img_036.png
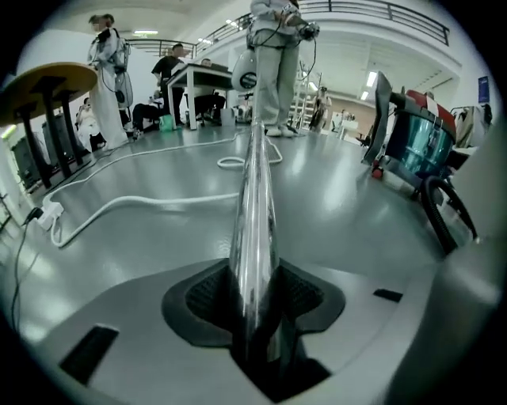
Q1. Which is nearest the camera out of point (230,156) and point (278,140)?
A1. point (230,156)

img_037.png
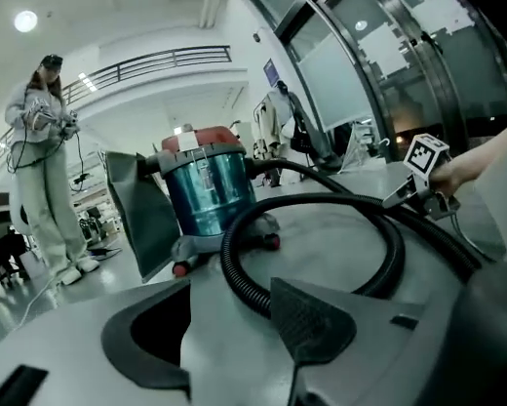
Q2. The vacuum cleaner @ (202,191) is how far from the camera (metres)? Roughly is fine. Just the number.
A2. 0.39

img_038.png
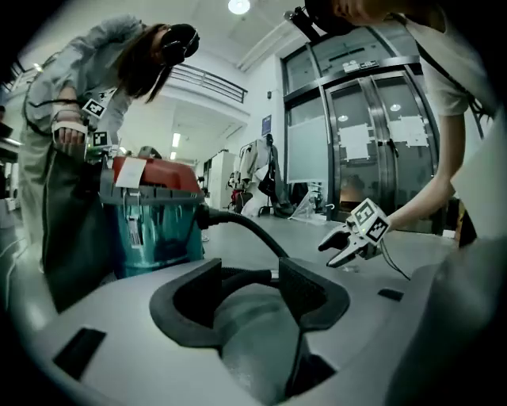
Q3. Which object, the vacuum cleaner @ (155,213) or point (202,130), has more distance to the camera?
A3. point (202,130)

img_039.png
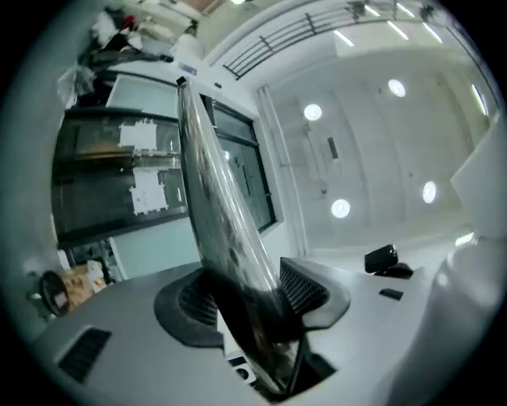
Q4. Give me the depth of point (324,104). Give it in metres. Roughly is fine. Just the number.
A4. 3.01

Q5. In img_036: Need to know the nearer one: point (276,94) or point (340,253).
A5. point (340,253)

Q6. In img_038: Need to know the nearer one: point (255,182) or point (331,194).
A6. point (331,194)

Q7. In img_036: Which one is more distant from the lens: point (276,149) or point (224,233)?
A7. point (276,149)

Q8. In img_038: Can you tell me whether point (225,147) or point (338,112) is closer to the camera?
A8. point (338,112)

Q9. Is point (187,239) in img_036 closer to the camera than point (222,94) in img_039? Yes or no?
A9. yes

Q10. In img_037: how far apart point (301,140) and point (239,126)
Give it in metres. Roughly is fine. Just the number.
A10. 1.92

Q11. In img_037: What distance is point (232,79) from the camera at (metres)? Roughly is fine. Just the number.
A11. 2.71

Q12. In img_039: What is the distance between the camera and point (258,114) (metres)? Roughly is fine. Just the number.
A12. 3.63

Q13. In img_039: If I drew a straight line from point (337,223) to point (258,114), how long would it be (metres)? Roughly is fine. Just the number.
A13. 4.59

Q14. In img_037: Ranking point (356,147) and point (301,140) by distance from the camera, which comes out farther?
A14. point (301,140)

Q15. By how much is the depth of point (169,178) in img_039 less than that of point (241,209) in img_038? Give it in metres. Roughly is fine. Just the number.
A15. 0.49

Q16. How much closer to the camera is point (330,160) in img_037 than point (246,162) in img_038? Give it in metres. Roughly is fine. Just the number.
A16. 0.38

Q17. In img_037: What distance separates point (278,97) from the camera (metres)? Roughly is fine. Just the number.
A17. 2.00

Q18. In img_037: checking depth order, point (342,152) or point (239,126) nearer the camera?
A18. point (342,152)

